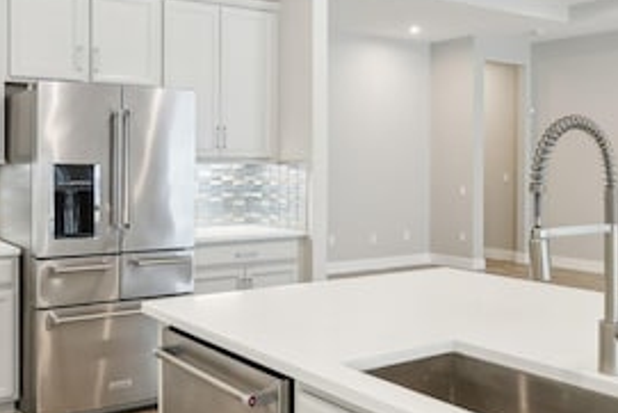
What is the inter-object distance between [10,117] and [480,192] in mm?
6327

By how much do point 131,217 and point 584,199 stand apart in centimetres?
643

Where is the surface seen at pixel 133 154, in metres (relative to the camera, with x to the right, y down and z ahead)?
(-0.96, -0.29, 3.63)

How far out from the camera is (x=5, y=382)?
3.46 meters

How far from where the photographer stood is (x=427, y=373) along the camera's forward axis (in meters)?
1.78

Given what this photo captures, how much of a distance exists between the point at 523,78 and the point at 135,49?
6.32m

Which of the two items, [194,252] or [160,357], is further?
[194,252]

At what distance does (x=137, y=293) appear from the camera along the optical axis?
3708 mm

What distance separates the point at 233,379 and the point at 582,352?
2.63 feet

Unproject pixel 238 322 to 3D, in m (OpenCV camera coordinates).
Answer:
(-0.20, 0.31, 1.88)

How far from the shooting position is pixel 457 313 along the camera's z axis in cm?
206

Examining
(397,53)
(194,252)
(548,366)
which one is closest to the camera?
(548,366)

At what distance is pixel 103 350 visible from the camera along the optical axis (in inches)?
141

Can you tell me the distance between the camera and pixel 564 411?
1629mm

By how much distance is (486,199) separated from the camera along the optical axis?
31.5 feet

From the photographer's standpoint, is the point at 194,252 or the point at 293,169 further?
the point at 293,169

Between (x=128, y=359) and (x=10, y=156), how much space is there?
1.28 m

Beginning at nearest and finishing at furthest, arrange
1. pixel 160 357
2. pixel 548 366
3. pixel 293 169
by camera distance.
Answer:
pixel 548 366 → pixel 160 357 → pixel 293 169

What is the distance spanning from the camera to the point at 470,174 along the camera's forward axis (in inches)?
342

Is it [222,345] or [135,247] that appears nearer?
[222,345]

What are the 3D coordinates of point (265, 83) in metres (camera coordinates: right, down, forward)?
(-0.31, -0.85, 4.68)

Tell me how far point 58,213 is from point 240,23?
1873 mm

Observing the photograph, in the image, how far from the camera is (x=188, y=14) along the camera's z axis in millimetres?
4249
